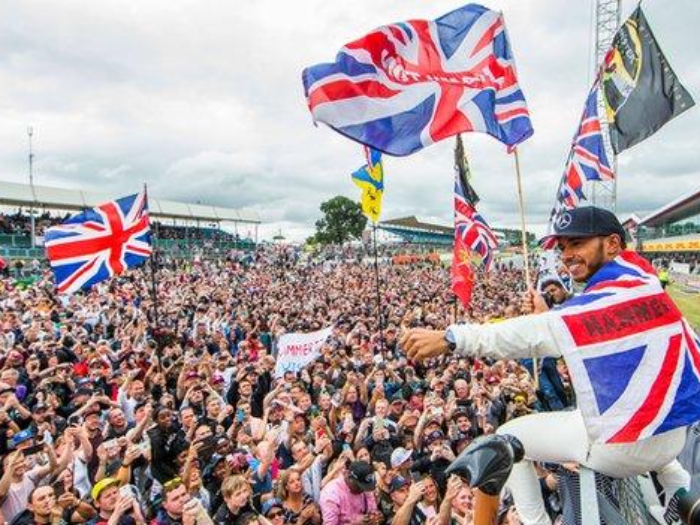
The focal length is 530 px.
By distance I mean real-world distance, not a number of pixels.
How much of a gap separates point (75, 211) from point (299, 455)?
35.8 metres

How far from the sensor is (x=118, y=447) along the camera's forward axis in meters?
5.90

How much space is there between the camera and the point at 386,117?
16.8 ft

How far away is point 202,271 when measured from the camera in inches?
1342

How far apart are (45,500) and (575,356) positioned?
4.64 meters

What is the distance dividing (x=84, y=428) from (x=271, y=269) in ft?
106

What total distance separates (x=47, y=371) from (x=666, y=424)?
359 inches

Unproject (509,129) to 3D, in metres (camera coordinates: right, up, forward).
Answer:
(1.70, 1.42, 5.63)

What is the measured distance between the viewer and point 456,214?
10147 mm

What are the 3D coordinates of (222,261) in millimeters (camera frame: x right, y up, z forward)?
(-10502, 119, 43435)

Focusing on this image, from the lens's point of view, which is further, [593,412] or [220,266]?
[220,266]

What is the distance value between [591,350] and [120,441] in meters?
5.50

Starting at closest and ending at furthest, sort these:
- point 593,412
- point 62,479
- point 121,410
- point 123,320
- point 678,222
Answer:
point 593,412 < point 62,479 < point 121,410 < point 123,320 < point 678,222

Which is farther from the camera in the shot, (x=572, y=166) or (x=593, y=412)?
(x=572, y=166)

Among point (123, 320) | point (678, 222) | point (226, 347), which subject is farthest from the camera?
point (678, 222)

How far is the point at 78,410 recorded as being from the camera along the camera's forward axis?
23.4 ft

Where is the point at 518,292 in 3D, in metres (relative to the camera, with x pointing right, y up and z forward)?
(8.79, -1.56, 27.47)

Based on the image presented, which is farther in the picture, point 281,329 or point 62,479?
point 281,329

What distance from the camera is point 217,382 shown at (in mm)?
9035

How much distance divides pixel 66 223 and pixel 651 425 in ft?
30.0

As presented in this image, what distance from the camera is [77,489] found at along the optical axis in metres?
5.37

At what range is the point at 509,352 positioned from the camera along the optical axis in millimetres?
2135

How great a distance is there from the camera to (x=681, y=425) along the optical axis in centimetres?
221
